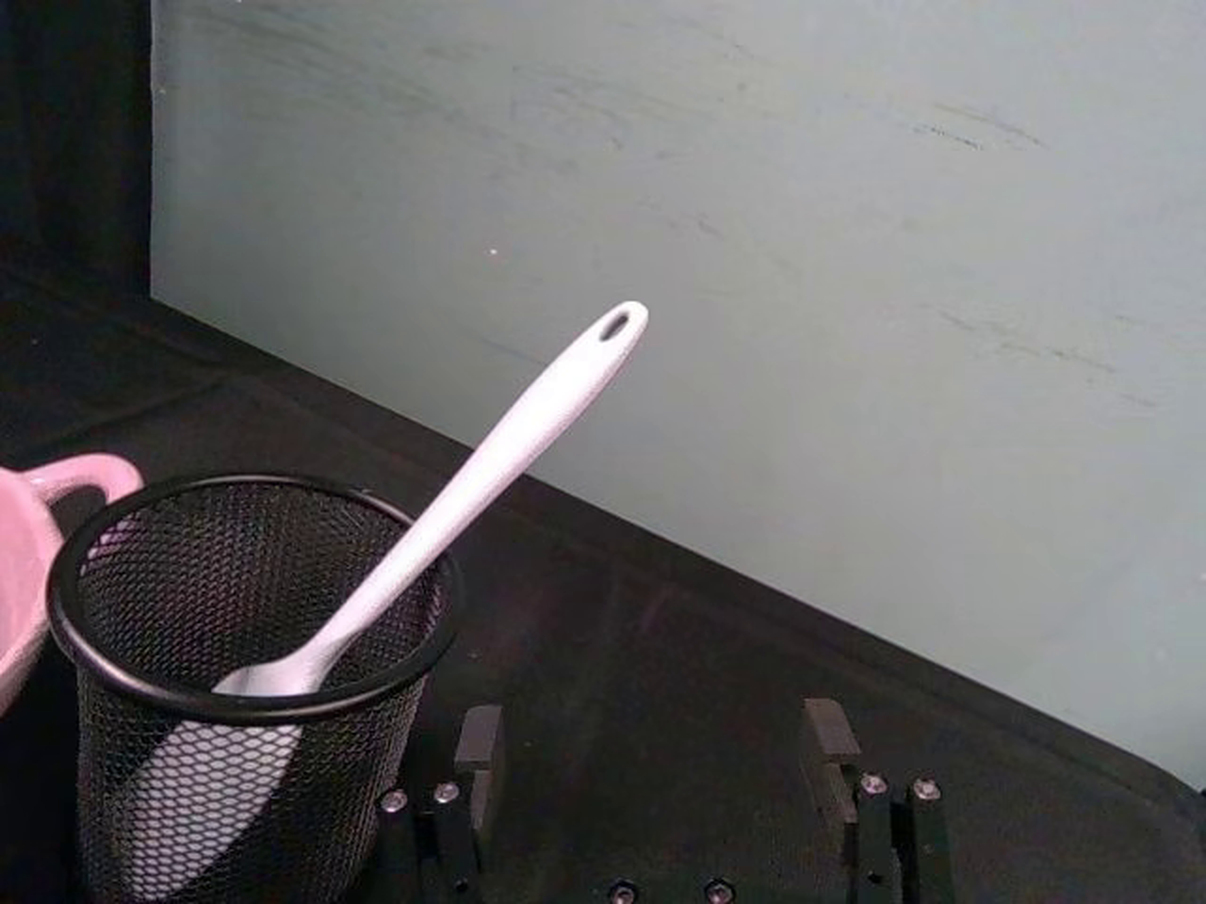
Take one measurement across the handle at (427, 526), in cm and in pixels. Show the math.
Physical size ~ 13.2 cm
Edges: (300, 654), (645, 309)
Apparent size = sqrt((645 - 300)**2 + (654 - 309)**2) = 488 px
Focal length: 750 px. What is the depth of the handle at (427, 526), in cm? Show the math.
Distance from the camera = focal length * physical size / apparent size = 750 * 13.2 / 488 = 20.3 cm
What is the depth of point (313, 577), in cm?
22.3
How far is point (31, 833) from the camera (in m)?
0.21
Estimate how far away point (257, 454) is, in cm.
38.9
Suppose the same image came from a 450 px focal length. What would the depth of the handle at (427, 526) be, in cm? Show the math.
Distance from the camera = focal length * physical size / apparent size = 450 * 13.2 / 488 = 12.2 cm
